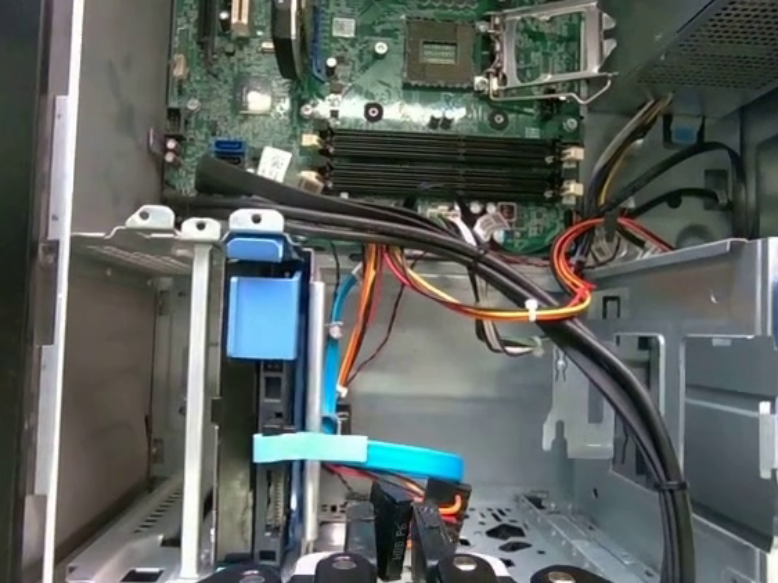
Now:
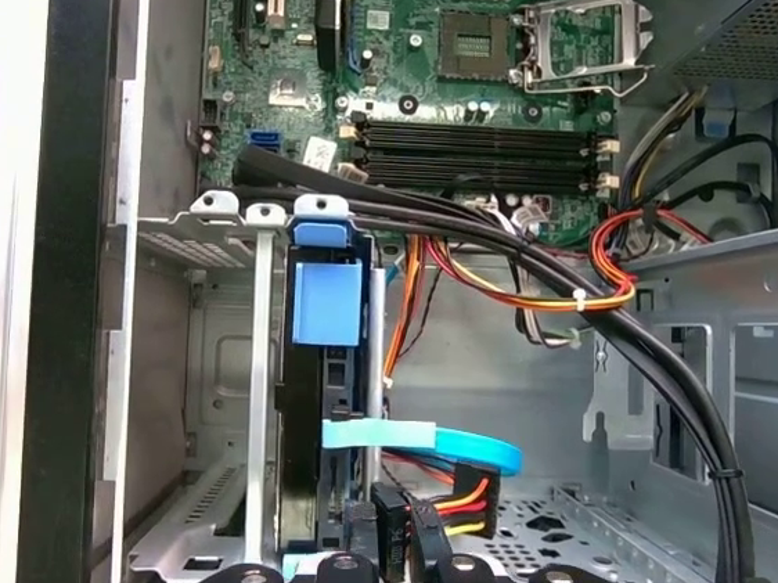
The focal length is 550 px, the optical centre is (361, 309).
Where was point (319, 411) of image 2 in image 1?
[255, 425]
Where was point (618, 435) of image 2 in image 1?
[578, 444]
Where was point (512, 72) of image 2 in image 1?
[478, 79]
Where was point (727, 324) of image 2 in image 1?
[678, 335]
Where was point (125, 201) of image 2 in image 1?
[57, 217]
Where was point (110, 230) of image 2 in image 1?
[41, 246]
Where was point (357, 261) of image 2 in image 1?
[296, 274]
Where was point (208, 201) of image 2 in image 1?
[144, 216]
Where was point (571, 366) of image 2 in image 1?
[537, 373]
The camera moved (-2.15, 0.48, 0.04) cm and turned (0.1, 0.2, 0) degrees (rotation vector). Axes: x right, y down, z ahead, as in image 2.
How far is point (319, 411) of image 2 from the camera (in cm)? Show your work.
Match in image 1: (255, 425)
Lens distortion: small
With the camera's turn undone = (255, 425) rotated by (-0.1, -0.2, 0) degrees = (253, 426)
Shift in x = 253 - 319 = -66 px
Pixels from centre = 253 - 361 = -108 px
Depth = (focal length * move right - pixels from centre * move ahead) / shift = (550 * (-2.15) - (-108) * 0.04) / (-66) = (-1182.5 - (-4.32)) / (-66) = -1178.18 / (-66) = 17.9 cm
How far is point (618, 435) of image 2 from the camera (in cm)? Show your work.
Match in image 1: (578, 444)
Lens distortion: small
With the camera's turn undone = (578, 444) rotated by (-0.1, -0.2, 0) degrees = (576, 445)
Shift in x = 576 - 618 = -42 px
Pixels from centre = 576 - 361 = 215 px
Depth = (focal length * move right - pixels from centre * move ahead) / shift = (550 * (-2.15) - 215 * 0.04) / (-42) = (-1182.5 - 8.6) / (-42) = -1191.1 / (-42) = 28.4 cm
